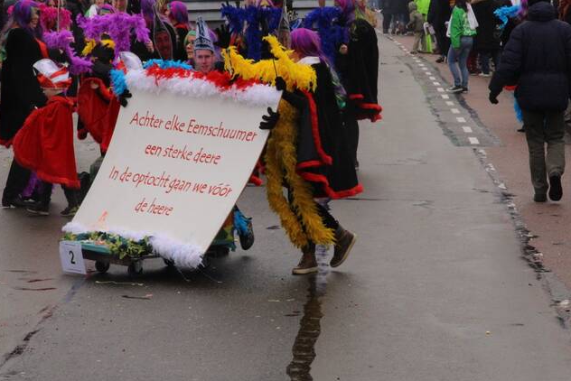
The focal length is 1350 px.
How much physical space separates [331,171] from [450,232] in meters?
2.33

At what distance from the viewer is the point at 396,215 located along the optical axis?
1212 centimetres

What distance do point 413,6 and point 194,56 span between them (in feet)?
94.5

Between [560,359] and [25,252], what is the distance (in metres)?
4.76

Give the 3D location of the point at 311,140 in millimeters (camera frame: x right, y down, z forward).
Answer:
(174, -339, 9125)

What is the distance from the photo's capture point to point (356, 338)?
7891 mm

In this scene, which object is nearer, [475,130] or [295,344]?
[295,344]

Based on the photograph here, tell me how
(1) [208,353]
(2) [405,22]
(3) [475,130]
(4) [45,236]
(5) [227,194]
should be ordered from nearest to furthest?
(1) [208,353] → (5) [227,194] → (4) [45,236] → (3) [475,130] → (2) [405,22]

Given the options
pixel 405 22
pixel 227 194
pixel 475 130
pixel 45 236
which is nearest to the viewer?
pixel 227 194

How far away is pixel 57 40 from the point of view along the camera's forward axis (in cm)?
1233

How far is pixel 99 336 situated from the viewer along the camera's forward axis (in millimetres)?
7959

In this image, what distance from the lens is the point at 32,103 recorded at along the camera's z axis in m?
12.9

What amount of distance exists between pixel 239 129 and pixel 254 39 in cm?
219

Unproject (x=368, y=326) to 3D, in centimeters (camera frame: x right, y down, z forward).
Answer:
(50, 82, 816)

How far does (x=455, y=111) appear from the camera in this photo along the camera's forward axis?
20847 mm

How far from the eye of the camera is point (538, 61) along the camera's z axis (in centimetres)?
1264

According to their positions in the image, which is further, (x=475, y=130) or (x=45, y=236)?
(x=475, y=130)

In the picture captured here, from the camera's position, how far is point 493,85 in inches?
500

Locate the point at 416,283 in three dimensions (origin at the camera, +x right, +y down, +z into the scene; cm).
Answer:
(90, 64, 931)

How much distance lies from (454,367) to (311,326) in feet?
3.83

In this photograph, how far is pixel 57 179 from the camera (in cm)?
1171

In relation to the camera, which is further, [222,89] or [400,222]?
[400,222]

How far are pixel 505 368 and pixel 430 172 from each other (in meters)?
7.59
